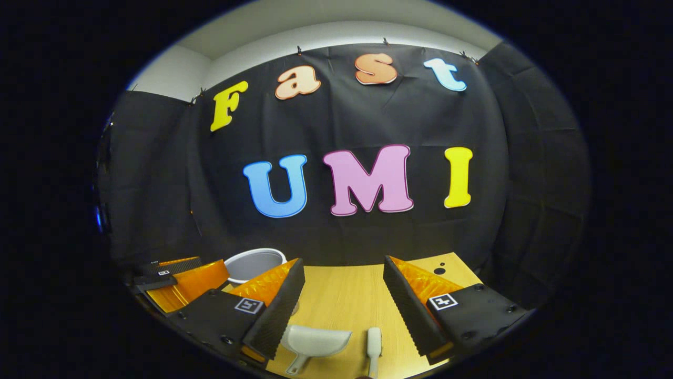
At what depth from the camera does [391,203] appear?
0.472m

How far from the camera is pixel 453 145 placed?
396 millimetres

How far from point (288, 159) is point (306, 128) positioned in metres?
0.114

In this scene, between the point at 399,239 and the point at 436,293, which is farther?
the point at 399,239

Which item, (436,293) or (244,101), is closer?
(436,293)

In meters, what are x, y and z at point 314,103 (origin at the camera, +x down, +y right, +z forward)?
(-0.290, -0.067, 0.413)

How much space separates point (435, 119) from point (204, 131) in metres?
0.806

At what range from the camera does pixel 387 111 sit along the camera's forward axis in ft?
1.313

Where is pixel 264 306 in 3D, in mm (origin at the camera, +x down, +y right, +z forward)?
(71, -40, 67)

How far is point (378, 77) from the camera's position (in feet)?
1.190

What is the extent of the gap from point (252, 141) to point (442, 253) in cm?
80.1

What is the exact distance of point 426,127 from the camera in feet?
1.299

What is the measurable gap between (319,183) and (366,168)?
0.142 m

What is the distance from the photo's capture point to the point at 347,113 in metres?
0.413

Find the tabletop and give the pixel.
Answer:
(347, 306)

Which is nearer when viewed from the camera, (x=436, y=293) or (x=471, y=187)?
(x=436, y=293)

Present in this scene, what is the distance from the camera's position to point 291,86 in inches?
15.66

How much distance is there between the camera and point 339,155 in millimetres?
448
